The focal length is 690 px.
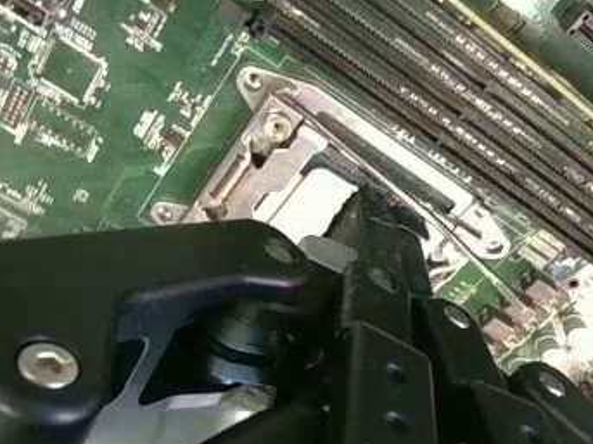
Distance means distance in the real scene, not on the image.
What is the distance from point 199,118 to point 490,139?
0.284 feet

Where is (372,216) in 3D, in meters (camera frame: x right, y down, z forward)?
(0.016, -0.001, 0.148)

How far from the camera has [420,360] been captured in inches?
3.77

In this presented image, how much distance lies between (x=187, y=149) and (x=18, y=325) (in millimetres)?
147

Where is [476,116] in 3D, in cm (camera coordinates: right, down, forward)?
(5.1, -3.0, 19.6)

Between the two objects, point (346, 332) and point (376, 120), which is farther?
point (376, 120)

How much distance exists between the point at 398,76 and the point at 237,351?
111mm

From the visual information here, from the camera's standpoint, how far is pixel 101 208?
0.232 meters

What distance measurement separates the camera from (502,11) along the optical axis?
18.4 cm

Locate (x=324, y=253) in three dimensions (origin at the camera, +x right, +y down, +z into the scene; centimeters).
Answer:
(0.5, 0.6, 13.0)

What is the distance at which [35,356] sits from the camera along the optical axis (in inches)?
2.80

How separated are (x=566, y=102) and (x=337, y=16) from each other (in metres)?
0.068

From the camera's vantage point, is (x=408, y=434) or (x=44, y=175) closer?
(x=408, y=434)

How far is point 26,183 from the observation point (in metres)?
0.230

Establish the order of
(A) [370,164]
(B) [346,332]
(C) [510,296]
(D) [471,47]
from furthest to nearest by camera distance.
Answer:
(C) [510,296] > (A) [370,164] > (D) [471,47] > (B) [346,332]

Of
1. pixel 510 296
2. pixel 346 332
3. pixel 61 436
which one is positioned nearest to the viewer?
pixel 61 436

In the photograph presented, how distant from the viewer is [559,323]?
23.7cm

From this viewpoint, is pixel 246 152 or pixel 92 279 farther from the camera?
pixel 246 152

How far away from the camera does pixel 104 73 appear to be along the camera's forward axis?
20.7 cm

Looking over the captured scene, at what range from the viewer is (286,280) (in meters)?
0.106

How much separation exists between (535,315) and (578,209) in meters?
0.043

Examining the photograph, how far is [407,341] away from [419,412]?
0.022 metres

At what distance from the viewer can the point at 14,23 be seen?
0.202 m
